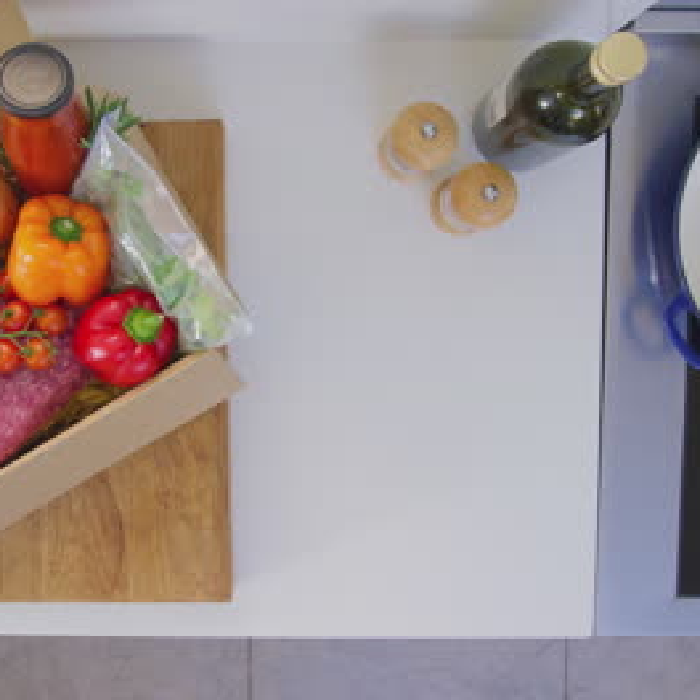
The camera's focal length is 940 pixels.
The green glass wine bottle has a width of 3.4 inches.
